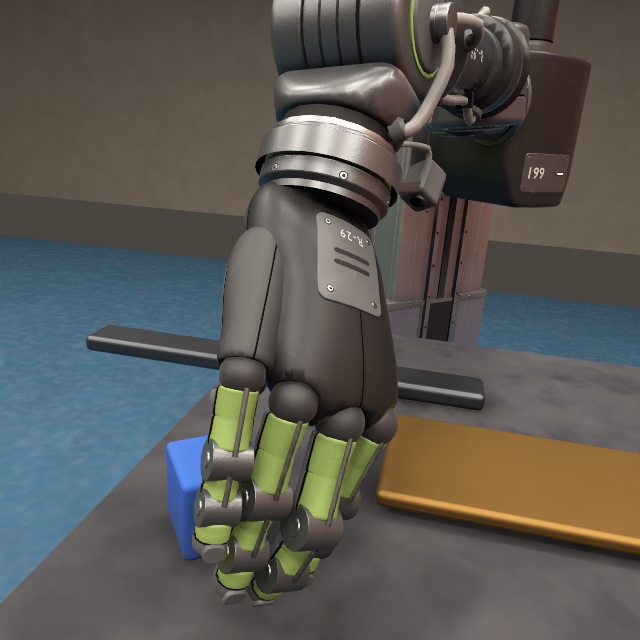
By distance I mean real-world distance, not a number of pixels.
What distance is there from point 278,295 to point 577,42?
7179 millimetres

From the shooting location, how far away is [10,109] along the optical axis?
25.508 ft

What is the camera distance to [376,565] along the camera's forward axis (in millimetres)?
272

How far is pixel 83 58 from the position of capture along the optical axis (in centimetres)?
731.4

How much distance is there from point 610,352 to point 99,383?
9.268 ft

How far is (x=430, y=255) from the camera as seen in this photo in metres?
0.991

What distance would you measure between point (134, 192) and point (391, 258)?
24.633 ft

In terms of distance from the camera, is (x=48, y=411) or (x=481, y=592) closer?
(x=481, y=592)

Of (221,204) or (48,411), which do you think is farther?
(221,204)

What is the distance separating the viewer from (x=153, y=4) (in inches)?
271.73

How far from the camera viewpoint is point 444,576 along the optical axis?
0.268 m

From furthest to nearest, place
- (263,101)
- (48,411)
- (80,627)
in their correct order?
(263,101), (48,411), (80,627)

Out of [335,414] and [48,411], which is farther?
[48,411]

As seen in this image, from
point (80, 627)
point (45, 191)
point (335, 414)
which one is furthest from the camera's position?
point (45, 191)

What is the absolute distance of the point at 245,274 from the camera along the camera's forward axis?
0.202m

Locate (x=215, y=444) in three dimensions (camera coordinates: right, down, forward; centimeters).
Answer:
(-3.6, 4.3, 18.5)

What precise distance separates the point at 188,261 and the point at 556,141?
4.217 metres

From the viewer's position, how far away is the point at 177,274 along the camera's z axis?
4.296m

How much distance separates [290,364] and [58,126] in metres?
8.804

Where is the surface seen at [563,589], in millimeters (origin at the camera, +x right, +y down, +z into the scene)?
(119, 132, 265)

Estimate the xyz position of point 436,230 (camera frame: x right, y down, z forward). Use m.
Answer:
(0.209, -0.161, 0.973)

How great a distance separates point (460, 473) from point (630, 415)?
21.1cm

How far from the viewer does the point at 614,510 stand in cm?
30.2
